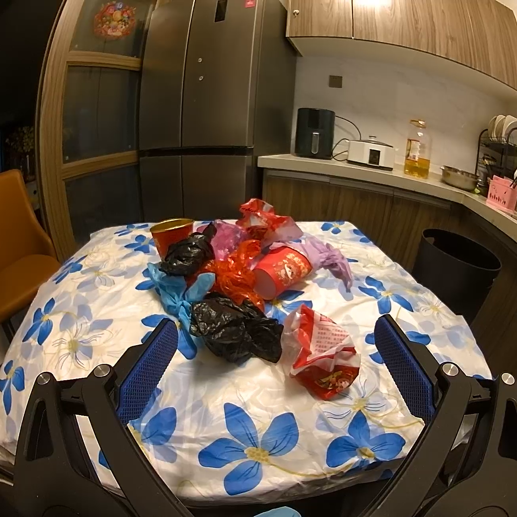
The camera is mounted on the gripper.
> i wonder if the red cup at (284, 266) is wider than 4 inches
no
